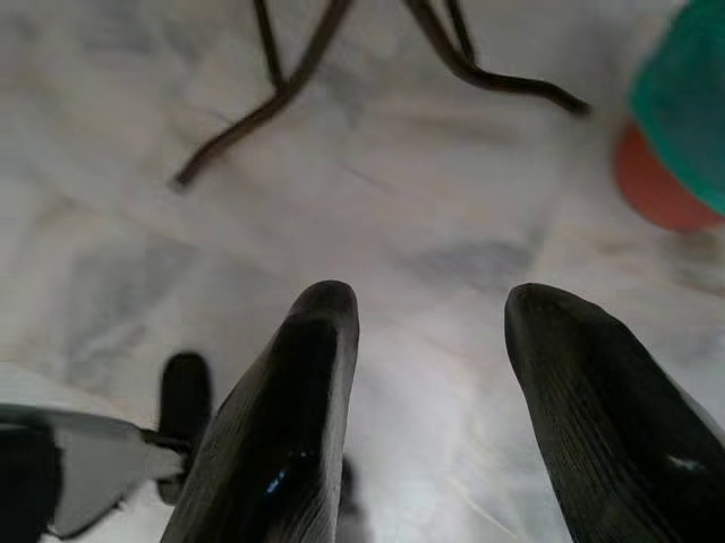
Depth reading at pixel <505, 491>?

around 619 mm

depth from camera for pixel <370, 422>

around 637 mm

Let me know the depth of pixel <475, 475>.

around 623 mm

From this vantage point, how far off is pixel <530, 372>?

around 88 mm

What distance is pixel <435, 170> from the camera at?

around 761 mm

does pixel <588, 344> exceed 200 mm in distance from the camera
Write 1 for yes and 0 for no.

0

